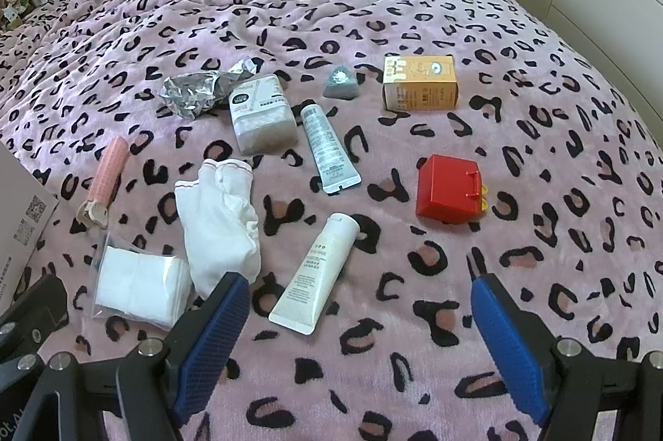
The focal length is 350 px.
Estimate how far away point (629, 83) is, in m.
0.870
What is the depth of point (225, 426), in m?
0.198
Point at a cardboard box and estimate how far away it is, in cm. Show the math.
Location: (417, 82)
Edges: (383, 83), (457, 83)
Span in pixels = 457 − 383 = 74 px
Real span ≈ 7.9 cm
Distance = focal length × real span ÷ span in pixels = 350 × 7.9 ÷ 74 = 37.4 cm
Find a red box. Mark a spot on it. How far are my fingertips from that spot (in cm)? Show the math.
Where the fingertips would meet: pixel (361, 276), depth ≈ 12.9 cm
Red box: pixel (448, 194), depth ≈ 29.8 cm
Ahead = object depth − fingertip depth = 29.8 − 12.9 = 16.9 cm
Right of the fingertips ≈ 7.8 cm
Down from the fingertips ≈ -2.4 cm
Distance = √(ahead² + right² + down²) = √(16.9² + 7.8² + (-2.4)²) = 18.8 cm
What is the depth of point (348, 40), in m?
0.474
